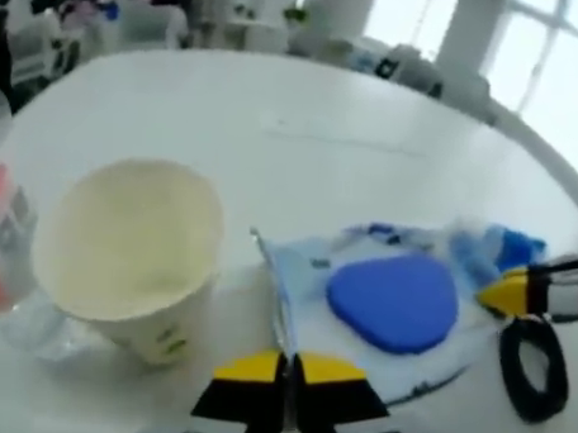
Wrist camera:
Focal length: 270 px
**Question:** Along the viewing direction, how far away is the spot at pixel (227,215) (mm)?
**Answer:** 192 mm

**Question:** Along the viewing direction, how far away is the spot at pixel (384,272) (mm)?
**Answer:** 156 mm

**Question:** Along the viewing direction, how far away is the spot at pixel (349,93) (mm)?
**Answer:** 561 mm

**Question:** Along the viewing direction, how far away is the spot at pixel (274,188) (mm)?
**Answer:** 227 mm

**Question:** Along the viewing direction, how far away is the spot at pixel (94,75) (mm)?
**Answer:** 414 mm

**Question:** Along the viewing direction, how far away is the spot at pixel (430,139) (mm)?
**Answer:** 474 mm

**Question:** Tell me if the spot at pixel (375,150) is nearer to the camera than 720 mm. Yes or no?
**Answer:** Yes

**Question:** Checking: how far is the spot at pixel (384,272) from the spot at pixel (349,93) (mm)?
**Answer:** 521 mm

